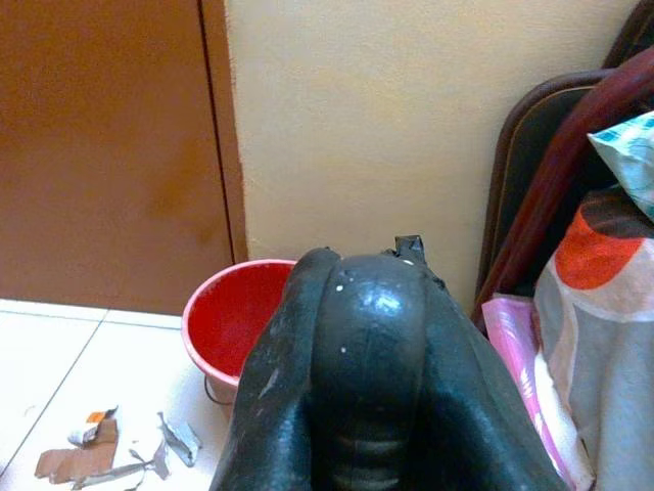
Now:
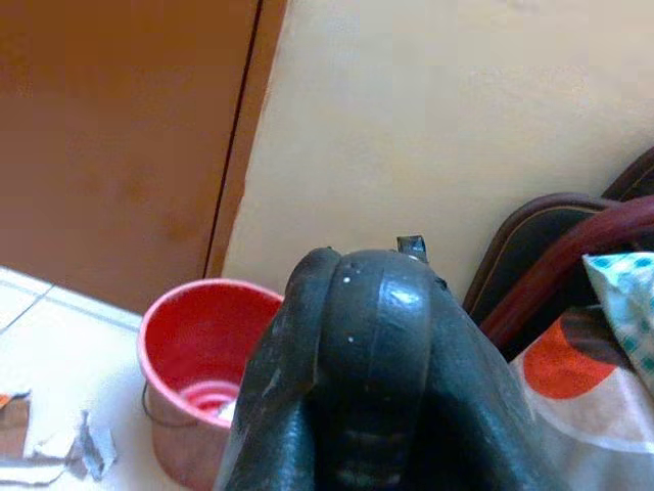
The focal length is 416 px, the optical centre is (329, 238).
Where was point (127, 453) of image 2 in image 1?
[208, 437]
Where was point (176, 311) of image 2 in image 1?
[212, 302]
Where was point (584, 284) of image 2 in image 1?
[597, 164]
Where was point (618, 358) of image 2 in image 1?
[645, 229]
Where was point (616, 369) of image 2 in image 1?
[645, 241]
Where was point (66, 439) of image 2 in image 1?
[153, 437]
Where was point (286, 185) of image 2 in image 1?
[280, 155]
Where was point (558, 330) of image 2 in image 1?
[581, 220]
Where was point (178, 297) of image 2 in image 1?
[210, 288]
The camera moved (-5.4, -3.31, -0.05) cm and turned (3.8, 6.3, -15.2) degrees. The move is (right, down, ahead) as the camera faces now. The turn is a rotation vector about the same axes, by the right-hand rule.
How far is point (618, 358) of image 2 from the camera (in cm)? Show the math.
Match in image 1: (645, 229)
Lens distortion: small
Corrected for the turn = (645, 229) rotated by (-3.8, -6.3, 15.2) degrees = (569, 328)
Parallax in x = 569 - 618 = -49 px
Pixels from centre = 569 - 329 = 240 px
Depth = (focal length * move right - pixels from centre * move ahead) / parallax = (416 * (-5.4) - 240 * (-0.05)) / (-49) = (-2246.4 - (-12)) / (-49) = -2234.4 / (-49) = 45.6 cm
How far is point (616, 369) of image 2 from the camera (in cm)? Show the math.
Match in image 1: (645, 241)
Lens distortion: small
Corrected for the turn = (645, 241) rotated by (-3.8, -6.3, 15.2) degrees = (567, 339)
Parallax in x = 567 - 616 = -49 px
Pixels from centre = 567 - 329 = 238 px
Depth = (focal length * move right - pixels from centre * move ahead) / parallax = (416 * (-5.4) - 238 * (-0.05)) / (-49) = (-2246.4 - (-11.9)) / (-49) = -2234.5 / (-49) = 45.6 cm
